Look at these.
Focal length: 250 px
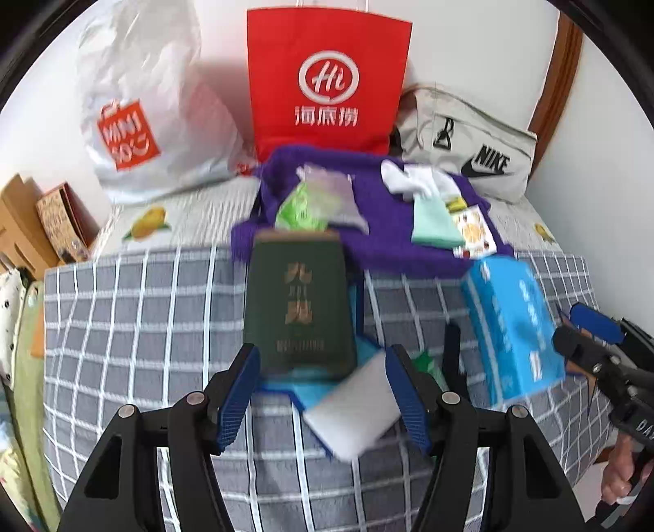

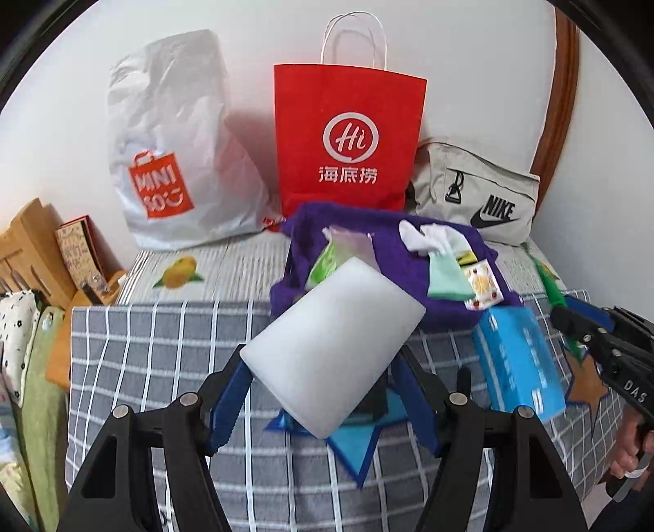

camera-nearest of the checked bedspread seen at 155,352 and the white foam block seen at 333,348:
white foam block
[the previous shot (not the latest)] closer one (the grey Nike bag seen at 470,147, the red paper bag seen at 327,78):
red paper bag
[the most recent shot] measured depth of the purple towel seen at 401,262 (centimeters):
37.6
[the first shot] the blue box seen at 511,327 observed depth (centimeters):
18.8
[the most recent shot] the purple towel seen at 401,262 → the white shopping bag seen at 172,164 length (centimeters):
35.4
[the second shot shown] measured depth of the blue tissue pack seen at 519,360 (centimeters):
20.8
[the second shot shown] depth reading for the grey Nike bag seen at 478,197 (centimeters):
39.1
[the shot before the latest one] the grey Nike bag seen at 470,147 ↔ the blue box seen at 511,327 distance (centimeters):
33.3
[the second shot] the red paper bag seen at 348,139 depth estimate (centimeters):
33.8
